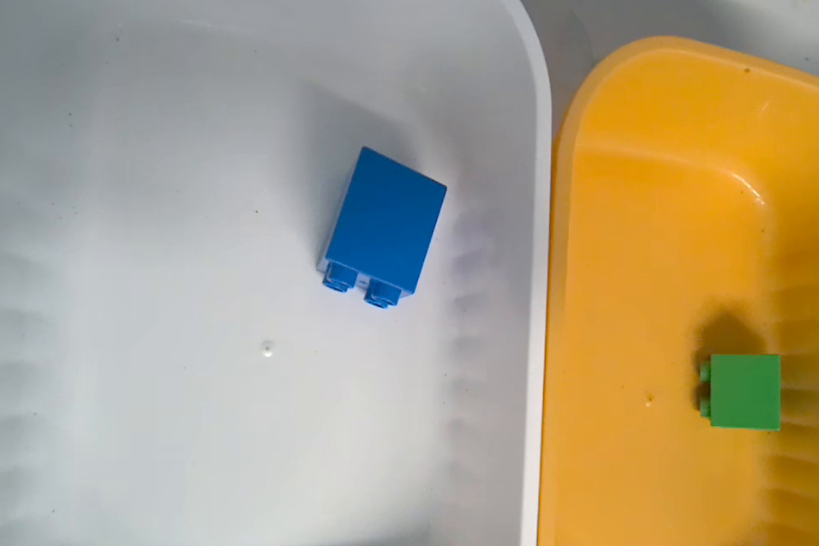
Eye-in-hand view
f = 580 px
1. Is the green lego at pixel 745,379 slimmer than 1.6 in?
Yes
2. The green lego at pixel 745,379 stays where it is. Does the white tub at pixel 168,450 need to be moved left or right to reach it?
Right
